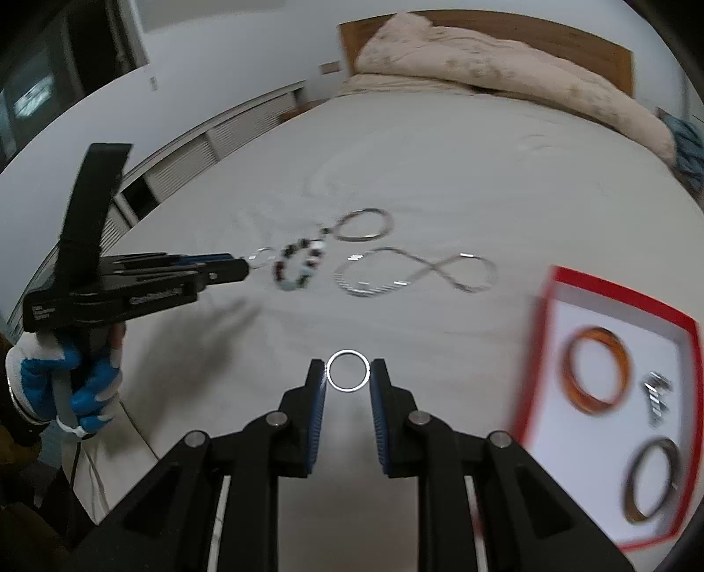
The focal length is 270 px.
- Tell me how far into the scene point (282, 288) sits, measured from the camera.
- Approx. 27.9 centimeters
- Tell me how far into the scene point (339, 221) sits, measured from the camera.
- Approx. 33.6 centimeters
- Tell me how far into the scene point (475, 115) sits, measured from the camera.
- Approx. 60.2 centimeters
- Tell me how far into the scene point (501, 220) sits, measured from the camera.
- Approx. 28.0 centimeters
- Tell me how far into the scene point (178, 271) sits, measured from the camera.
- Approx. 14.7 centimeters
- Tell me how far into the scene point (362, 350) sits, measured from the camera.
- Approx. 21.2 centimeters
